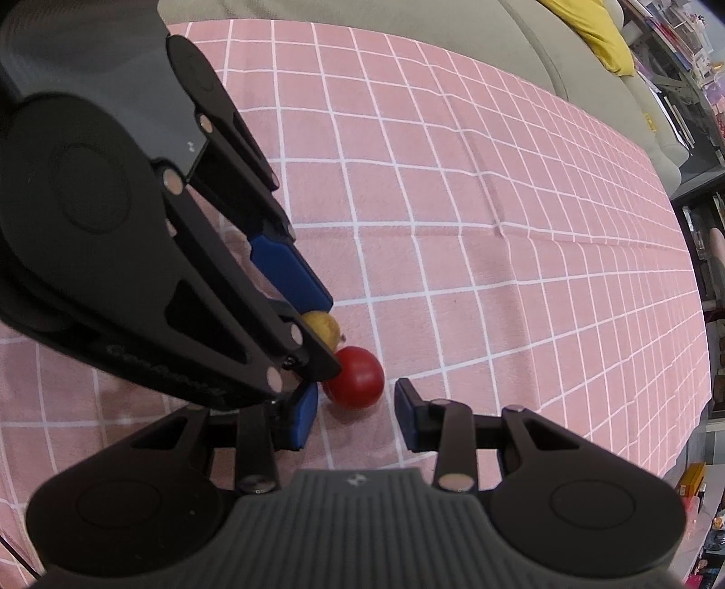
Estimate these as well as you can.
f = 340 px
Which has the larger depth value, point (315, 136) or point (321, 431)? Point (315, 136)
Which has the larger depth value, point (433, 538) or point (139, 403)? Point (139, 403)
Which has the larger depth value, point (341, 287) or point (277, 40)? Point (277, 40)
